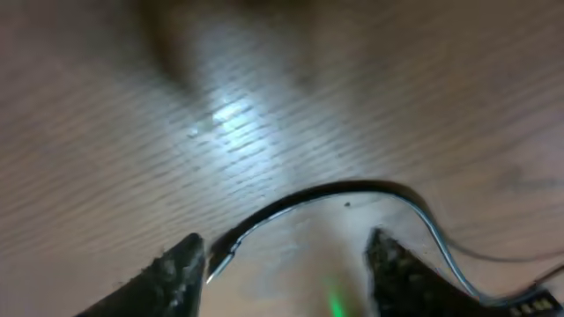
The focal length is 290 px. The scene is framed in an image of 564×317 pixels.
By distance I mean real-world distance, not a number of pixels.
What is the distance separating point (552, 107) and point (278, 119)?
0.131 meters

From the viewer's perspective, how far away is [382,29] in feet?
0.332

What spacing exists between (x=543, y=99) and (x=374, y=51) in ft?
0.298

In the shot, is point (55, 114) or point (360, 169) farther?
point (360, 169)

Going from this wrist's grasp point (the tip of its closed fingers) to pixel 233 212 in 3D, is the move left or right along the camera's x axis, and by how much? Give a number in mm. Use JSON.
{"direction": "left", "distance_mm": 23}

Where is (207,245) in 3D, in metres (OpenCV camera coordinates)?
(-0.040, 0.049, 0.160)

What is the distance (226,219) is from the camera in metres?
0.150

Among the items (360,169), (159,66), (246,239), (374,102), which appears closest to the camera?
(159,66)

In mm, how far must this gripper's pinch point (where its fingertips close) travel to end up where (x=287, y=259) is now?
90

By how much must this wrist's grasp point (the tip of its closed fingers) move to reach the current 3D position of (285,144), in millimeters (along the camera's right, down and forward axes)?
(3, -40, 31)

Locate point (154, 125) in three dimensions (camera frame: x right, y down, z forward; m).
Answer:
(-0.049, -0.012, 0.111)

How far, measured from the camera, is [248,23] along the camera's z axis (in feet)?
0.309

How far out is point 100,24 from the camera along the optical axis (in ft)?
0.289

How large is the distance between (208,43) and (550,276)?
34.1 centimetres

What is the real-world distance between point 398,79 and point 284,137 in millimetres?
52

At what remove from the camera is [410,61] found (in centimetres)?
11.0

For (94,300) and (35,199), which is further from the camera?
(94,300)

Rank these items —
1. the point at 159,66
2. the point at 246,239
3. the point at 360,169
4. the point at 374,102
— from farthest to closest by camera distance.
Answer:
the point at 246,239
the point at 360,169
the point at 374,102
the point at 159,66

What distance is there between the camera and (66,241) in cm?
14.3

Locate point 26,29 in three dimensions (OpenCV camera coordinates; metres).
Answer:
(-0.077, -0.039, 0.086)

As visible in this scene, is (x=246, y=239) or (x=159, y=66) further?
(x=246, y=239)

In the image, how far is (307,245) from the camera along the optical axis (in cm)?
17.4

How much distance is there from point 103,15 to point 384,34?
93 mm

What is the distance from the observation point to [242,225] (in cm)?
15.5

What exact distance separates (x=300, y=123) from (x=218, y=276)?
0.385 ft

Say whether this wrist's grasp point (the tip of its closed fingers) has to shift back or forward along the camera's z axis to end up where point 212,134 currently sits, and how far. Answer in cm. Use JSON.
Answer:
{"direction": "forward", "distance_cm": 2.3}

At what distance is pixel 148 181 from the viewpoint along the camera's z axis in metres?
0.128
